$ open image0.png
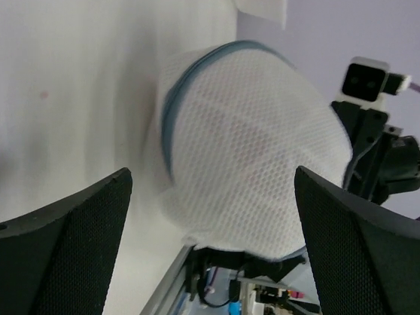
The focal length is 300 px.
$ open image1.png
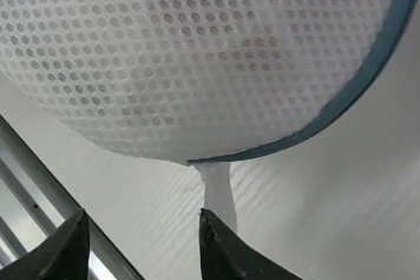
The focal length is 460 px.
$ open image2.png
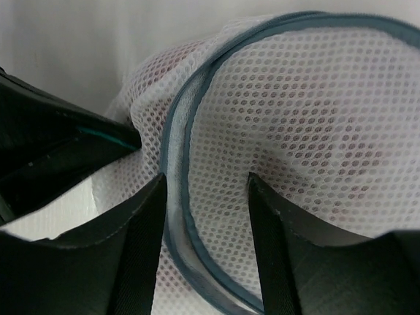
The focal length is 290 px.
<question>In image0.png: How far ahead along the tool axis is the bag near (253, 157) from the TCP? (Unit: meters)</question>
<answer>It's 0.026 m.</answer>
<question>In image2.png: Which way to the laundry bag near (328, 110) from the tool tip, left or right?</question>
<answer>Right, no doubt.</answer>
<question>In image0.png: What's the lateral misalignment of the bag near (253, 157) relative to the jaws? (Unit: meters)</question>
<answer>About 0.027 m to the right.</answer>
